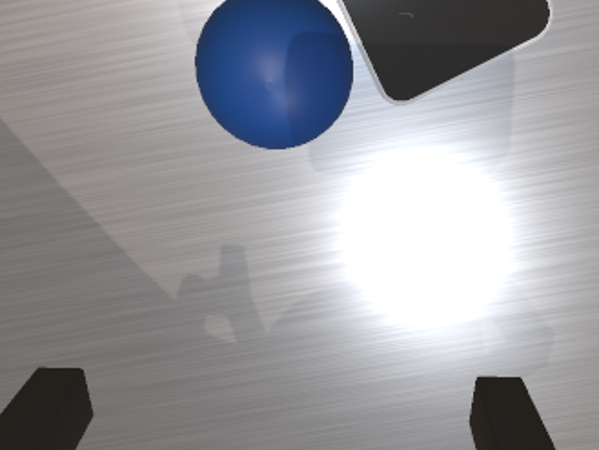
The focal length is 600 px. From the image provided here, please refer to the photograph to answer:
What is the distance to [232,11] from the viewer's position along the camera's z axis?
19.2cm

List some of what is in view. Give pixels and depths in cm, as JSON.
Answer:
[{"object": "ball", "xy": [274, 66], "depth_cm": 18.6}]

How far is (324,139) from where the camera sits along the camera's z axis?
25.1 centimetres

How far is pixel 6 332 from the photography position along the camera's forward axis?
296 millimetres

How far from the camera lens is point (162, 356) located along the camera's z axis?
11.78 inches

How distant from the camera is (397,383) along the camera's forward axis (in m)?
0.302

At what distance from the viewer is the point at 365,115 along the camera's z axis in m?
0.246

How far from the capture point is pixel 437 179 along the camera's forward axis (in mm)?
256

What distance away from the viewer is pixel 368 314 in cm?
28.5
